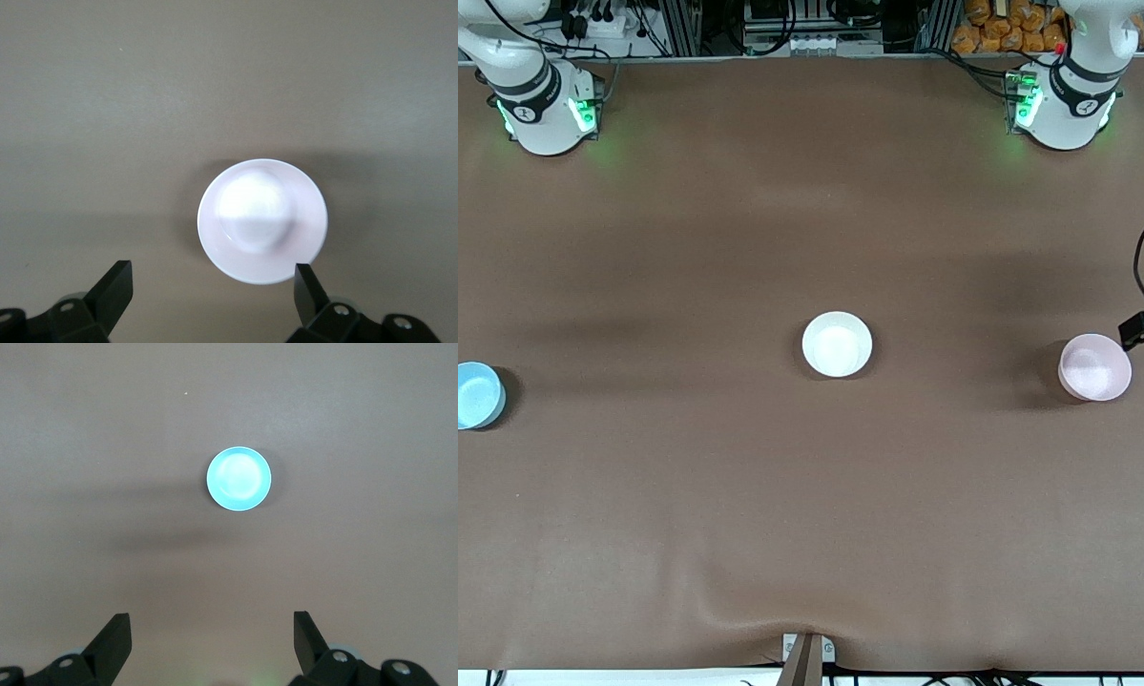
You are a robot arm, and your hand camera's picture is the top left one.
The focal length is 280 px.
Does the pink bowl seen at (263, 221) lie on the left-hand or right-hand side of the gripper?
Right.
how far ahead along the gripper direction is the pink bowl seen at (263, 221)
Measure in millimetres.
133 millimetres.
